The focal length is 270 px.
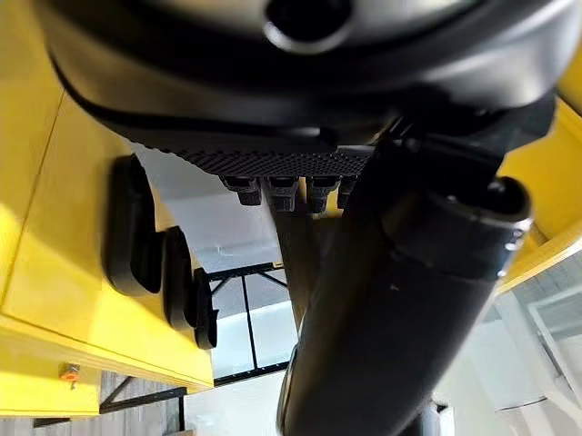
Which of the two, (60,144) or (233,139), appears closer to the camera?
(233,139)

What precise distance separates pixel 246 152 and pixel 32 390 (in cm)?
102.1

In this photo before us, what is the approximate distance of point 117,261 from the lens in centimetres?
40.9

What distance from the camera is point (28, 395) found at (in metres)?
0.681

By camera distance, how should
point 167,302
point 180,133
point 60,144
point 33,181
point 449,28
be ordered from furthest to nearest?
point 167,302 → point 60,144 → point 33,181 → point 180,133 → point 449,28

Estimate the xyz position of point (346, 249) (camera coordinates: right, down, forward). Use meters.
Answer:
(0.010, 0.005, 0.065)

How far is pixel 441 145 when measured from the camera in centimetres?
5.1

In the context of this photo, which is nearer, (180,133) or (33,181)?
(180,133)

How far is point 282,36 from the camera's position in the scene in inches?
1.70

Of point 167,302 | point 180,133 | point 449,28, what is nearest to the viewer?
point 449,28

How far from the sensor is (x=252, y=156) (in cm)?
7.9

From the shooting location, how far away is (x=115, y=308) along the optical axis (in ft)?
1.351

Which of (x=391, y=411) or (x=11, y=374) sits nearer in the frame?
(x=391, y=411)

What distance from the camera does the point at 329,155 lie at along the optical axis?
0.262ft

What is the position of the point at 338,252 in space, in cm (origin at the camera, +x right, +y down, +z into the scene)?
(0.9, 0.5, 6.8)

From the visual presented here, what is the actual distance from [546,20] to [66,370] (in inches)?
45.65

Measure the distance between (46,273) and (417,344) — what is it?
0.384m

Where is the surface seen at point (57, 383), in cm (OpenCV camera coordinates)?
(-70.3, 44.0, 78.2)

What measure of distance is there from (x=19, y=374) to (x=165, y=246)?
54.7 cm

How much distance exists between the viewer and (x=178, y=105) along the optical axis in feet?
0.177

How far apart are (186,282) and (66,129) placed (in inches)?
15.47

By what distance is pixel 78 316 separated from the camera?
1.103ft

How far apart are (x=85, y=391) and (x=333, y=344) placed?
3.837 ft
